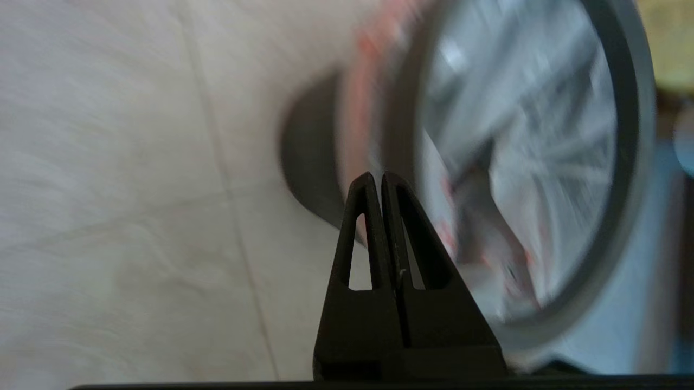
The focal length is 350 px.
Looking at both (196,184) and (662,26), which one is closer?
(196,184)

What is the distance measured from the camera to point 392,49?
0.168 m

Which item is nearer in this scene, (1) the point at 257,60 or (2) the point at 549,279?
(2) the point at 549,279

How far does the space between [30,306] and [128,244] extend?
0.100m

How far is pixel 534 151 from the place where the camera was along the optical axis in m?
0.313

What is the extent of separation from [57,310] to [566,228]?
0.487m

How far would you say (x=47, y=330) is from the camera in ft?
1.157

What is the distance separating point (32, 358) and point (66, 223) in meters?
0.140

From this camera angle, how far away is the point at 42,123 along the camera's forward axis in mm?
329

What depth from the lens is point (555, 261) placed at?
27.9 cm

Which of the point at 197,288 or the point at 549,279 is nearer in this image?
the point at 549,279

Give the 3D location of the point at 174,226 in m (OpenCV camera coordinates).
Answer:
(-0.191, 0.030, 0.392)

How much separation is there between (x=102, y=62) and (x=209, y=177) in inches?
5.88

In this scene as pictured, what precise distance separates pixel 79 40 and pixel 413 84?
34.5 centimetres

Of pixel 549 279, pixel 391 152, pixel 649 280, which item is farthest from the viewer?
pixel 649 280

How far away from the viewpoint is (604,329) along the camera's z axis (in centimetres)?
86.4

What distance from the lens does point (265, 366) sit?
46.7 centimetres

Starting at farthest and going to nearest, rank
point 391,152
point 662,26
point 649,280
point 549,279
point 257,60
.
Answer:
point 649,280 > point 662,26 > point 257,60 > point 549,279 > point 391,152

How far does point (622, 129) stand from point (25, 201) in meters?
0.535

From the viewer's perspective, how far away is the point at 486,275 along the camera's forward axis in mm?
263

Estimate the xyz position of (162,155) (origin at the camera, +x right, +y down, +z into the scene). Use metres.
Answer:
(-0.197, -0.048, 0.379)

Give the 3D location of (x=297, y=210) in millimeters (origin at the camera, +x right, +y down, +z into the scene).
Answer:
(-62, 14, 457)

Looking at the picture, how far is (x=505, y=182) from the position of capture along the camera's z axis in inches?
12.57
